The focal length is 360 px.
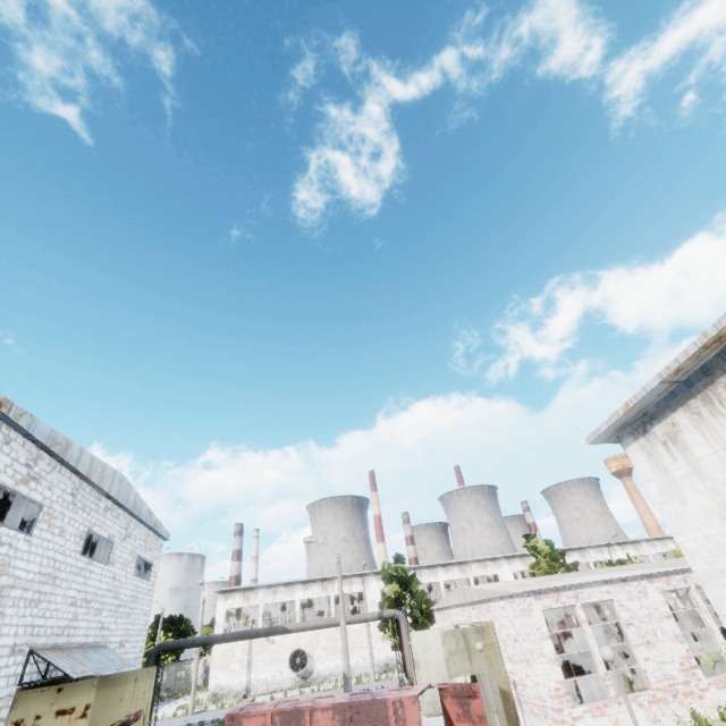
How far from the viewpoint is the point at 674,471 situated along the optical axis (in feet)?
27.5

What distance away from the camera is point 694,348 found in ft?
24.2

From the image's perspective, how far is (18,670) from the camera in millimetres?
11695

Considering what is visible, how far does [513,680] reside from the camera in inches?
652

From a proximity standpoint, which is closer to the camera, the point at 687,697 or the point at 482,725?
the point at 482,725

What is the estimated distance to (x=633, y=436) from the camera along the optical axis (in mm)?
9359

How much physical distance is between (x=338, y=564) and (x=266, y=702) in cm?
1529

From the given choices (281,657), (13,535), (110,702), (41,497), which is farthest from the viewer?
(281,657)

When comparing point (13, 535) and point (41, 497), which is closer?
point (13, 535)

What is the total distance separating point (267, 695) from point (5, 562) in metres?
37.9

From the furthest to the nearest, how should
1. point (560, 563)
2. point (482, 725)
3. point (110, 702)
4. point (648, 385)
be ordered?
point (560, 563), point (110, 702), point (482, 725), point (648, 385)

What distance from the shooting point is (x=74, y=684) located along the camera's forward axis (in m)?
13.1

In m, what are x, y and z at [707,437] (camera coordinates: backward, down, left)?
(-7.70, 1.58, -7.31)

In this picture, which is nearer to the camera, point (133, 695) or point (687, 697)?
point (687, 697)

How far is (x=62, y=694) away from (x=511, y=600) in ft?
58.3

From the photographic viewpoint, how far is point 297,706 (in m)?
9.59

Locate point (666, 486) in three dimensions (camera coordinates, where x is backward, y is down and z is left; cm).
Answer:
(-855, 290, -714)

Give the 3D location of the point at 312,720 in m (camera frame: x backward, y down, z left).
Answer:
(-9.30, 9.17, 1.29)

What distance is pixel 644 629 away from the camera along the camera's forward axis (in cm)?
1594

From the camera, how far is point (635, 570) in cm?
1944

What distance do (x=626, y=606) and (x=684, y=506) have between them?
40.1 feet

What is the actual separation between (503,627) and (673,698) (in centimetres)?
646

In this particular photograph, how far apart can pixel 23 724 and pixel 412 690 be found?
12.6 meters
